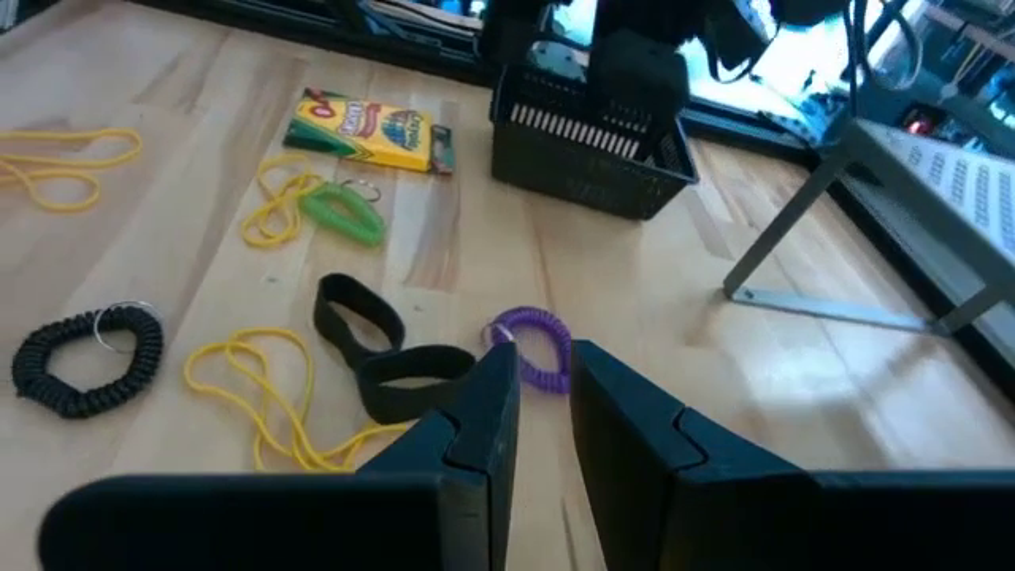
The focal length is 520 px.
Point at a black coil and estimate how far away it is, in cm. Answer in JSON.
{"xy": [72, 403], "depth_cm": 19.2}
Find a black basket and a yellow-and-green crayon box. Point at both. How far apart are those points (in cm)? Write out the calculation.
Black basket: pixel (582, 149), depth ≈ 37.2 cm
Yellow-and-green crayon box: pixel (378, 134), depth ≈ 36.9 cm
Offset across the image ≈ 14.7 cm
Depth offset = 37.2 − 36.9 = 0.3 cm
Total distance = √(offset across the image² + depth offset²) = √(14.7² + 0.3²) = 14.7 cm
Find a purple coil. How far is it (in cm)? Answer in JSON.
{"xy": [524, 318], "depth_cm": 28.7}
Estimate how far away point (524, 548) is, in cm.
20.8
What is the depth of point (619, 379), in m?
0.085
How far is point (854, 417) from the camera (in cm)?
31.6
